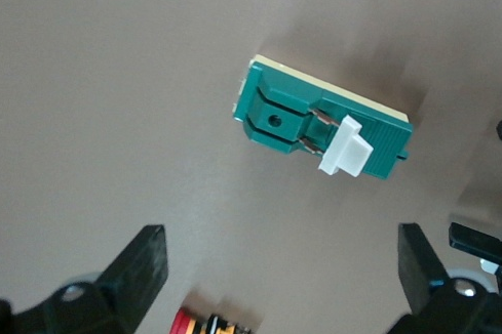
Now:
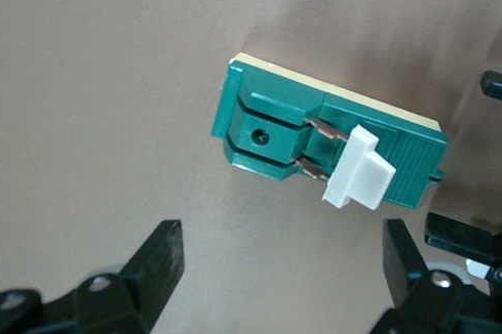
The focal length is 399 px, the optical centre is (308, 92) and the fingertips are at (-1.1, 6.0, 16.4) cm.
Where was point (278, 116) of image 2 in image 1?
[289, 106]
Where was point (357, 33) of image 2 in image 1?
[349, 44]
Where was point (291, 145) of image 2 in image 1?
[297, 128]
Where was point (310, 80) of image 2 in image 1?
[312, 79]
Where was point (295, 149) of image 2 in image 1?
[299, 130]
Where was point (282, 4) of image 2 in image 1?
[293, 20]
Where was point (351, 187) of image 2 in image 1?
[339, 160]
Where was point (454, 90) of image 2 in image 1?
[420, 91]
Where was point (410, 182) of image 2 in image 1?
[383, 159]
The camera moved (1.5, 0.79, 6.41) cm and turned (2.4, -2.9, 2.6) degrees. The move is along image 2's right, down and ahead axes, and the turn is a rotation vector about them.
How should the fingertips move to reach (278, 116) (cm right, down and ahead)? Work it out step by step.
Same point in image 1: (289, 106)
Lens distortion: small
Without the rotation = (289, 106) rotated by (-2.4, 2.9, -2.6) degrees = (310, 123)
Shift in x = 310 − 278 = 32 px
Pixels from centre = 310 − 308 = 2 px
Depth = (focal length × move right − pixels from centre × move ahead) / shift = (399 × 1.5 − 2 × 6.41) / 32 = (598.5 − 12.82) / 32 = 585.68 / 32 = 18.3 cm
Right of the camera = (x − centre x) × depth / focal length = (278 − 308) × 18.3 / 399 = -1.4 cm
Down from the camera = (y − centre y) × depth / focal length = (116 − 92) × 18.3 / 399 = 1.1 cm
From the fingertips = (right, down, depth) − fingertips = (-1.4, 1.1, 18.3) − (-1.1, 6.0, 16.4) = (-0.3, -4.9, 1.9) cm
Between the fingers? no
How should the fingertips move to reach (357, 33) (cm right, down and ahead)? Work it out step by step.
Same point in image 1: (349, 44)
Lens distortion: small
Without the rotation = (349, 44) rotated by (-2.4, 2.9, -2.6) degrees = (367, 58)
Shift in y = 58 − 33 = 25 px
Pixels from centre = 58 − 92 = -34 px
Depth = (focal length × move down − pixels from centre × move ahead) / shift = (399 × 0.79 − (-34) × 6.41) / 25 = (315.21 − (-217.94)) / 25 = 533.15 / 25 = 21.3 cm
Right of the camera = (x − centre x) × depth / focal length = (357 − 308) × 21.3 / 399 = 2.6 cm
Down from the camera = (y − centre y) × depth / focal length = (33 − 92) × 21.3 / 399 = -3.1 cm
From the fingertips = (right, down, depth) − fingertips = (2.6, -3.1, 21.3) − (-1.1, 6.0, 16.4) = (3.7, -9.1, 4.9) cm
Between the fingers? no
